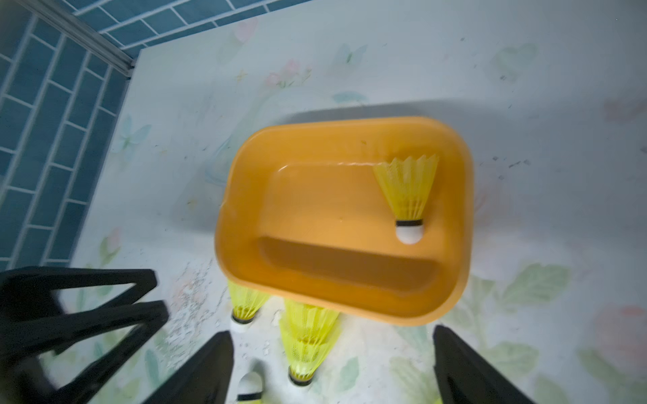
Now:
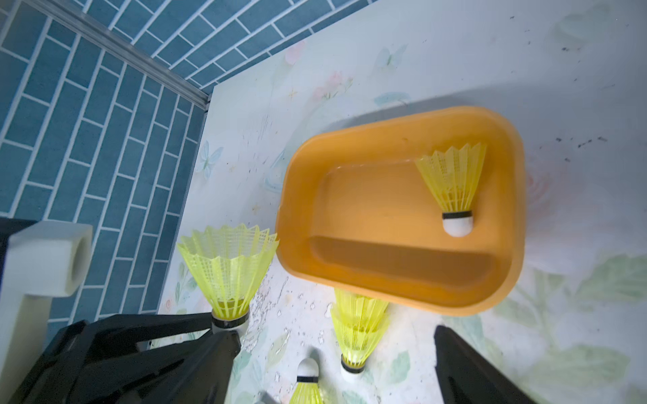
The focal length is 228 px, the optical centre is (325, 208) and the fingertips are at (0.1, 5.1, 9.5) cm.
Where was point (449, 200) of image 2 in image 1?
[403, 208]
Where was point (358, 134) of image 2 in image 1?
[316, 131]
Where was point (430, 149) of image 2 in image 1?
[388, 156]
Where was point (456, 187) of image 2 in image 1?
[411, 196]
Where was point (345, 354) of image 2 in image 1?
[293, 366]
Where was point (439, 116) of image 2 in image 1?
[398, 124]
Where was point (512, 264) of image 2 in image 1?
[460, 272]
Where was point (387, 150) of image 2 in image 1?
[345, 152]
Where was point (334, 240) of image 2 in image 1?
[284, 242]
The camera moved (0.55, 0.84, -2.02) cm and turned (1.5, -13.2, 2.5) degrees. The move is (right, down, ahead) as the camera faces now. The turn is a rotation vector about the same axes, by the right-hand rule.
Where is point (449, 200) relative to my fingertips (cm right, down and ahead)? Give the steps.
In image 1: (403, 208)
Lens distortion: small
Corrected for the turn = (403, 208) rotated by (-1.5, 13.2, -2.5) degrees = (468, 209)
Disparity in x = 468 - 449 = 19 px
Pixels from centre = 468 - 325 = 143 px
Depth = (focal length * move right - pixels from centre * move ahead) / disparity = (228 * 0.55 - 143 * (-2.02)) / 19 = (125.4 - (-288.86)) / 19 = 414.26 / 19 = 21.8 cm
Right of the camera = (x - centre x) * depth / focal length = (449 - 325) * 21.8 / 228 = 11.9 cm
Down from the camera = (y - centre y) * depth / focal length = (200 - 208) * 21.8 / 228 = -0.8 cm
From the fingertips = (right, down, depth) - fingertips = (11.9, -0.8, 21.8) - (0.1, 5.1, 9.5) = (11.8, -5.9, 12.3) cm
Is that point where the fingertips would close? no
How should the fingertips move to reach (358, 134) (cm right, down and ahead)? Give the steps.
In image 1: (316, 131)
Lens distortion: small
Corrected for the turn = (316, 131) rotated by (-1.5, 13.2, -2.5) degrees = (366, 136)
Disparity in x = 366 - 358 = 8 px, too small to triangulate
Estimated depth ≈ 26.6 cm
Right of the camera ≈ 3.8 cm
Down from the camera ≈ -8.1 cm
From the fingertips = (right, down, depth) - fingertips = (3.8, -8.1, 26.6) - (0.1, 5.1, 9.5) = (3.7, -13.2, 17.1) cm
Is that point where the fingertips would close? no
